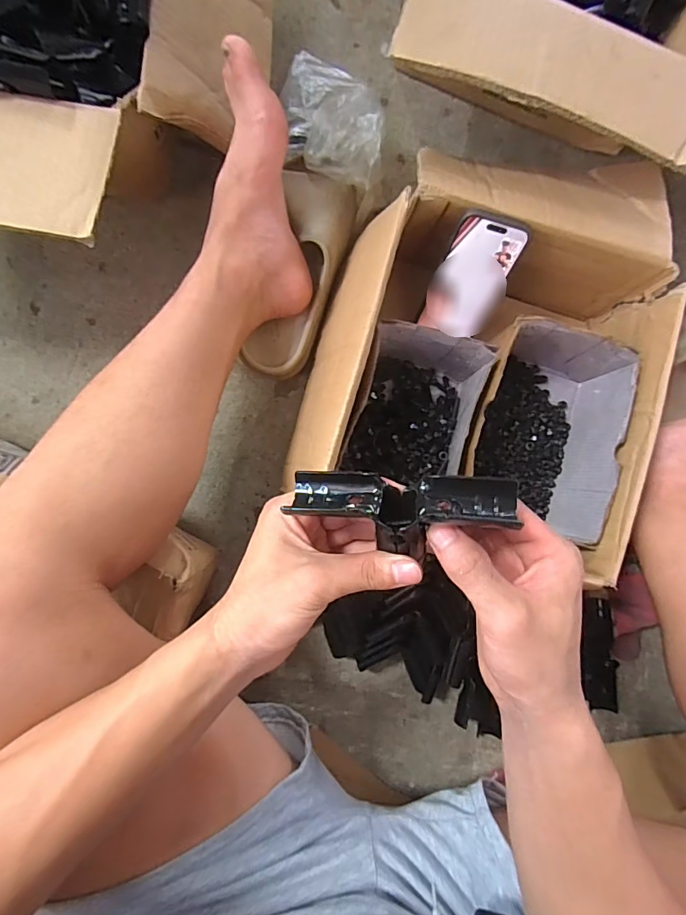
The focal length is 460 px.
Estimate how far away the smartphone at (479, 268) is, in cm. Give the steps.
Opposite edges: (497, 219), (447, 335)
True span parallel to the image plane ≈ 13.2 cm
Span in the image = sqrt((497 - 447)^2 + (335 - 219)^2) = 126 px
Distance from the camera = focal length * true span / span in the image = 460 * 13.2 / 126 = 48.2 cm
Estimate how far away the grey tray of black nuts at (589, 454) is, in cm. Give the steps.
Opposite edges: (593, 334), (553, 529)
True span parallel to the image plane ≈ 22.1 cm
Span in the image = sqrt((593 - 553)^2 + (529 - 334)^2) = 199 px
Distance from the camera = focal length * true span / span in the image = 460 * 22.1 / 199 = 51.1 cm
